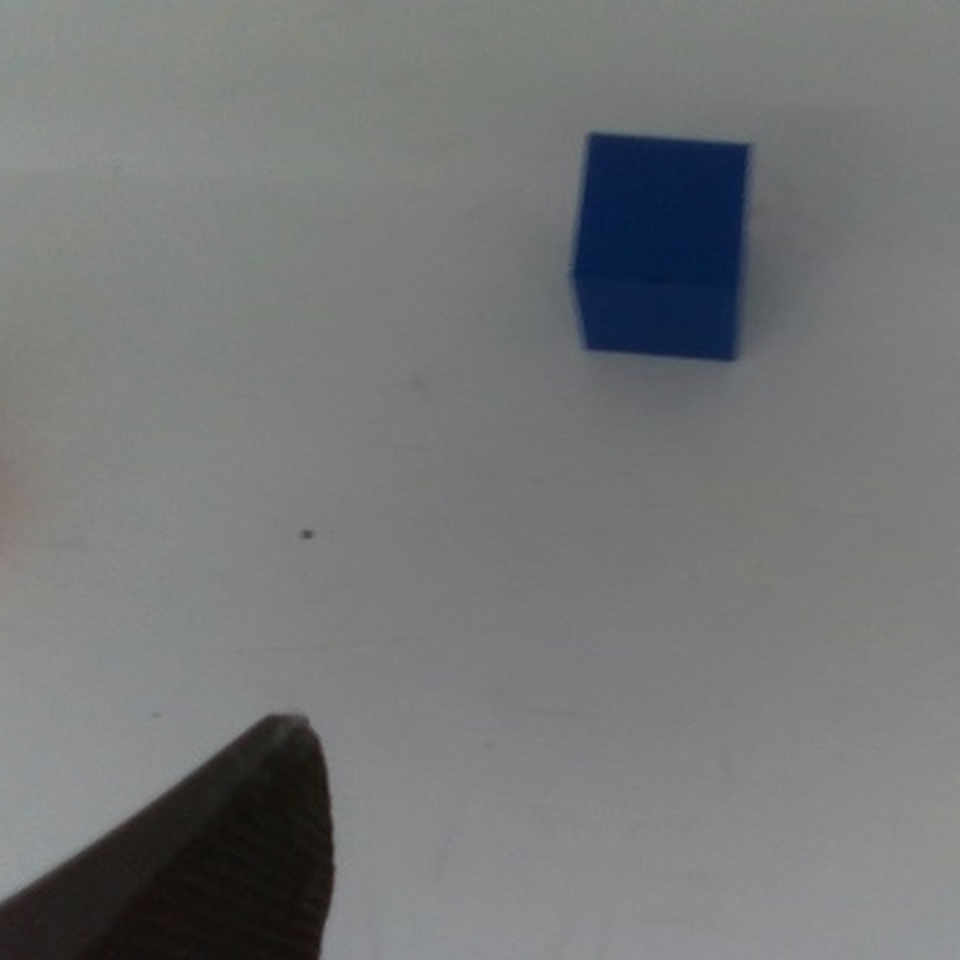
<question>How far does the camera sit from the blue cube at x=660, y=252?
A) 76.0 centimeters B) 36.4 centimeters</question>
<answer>B</answer>
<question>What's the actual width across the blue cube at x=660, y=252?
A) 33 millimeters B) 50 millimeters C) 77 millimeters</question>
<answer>B</answer>
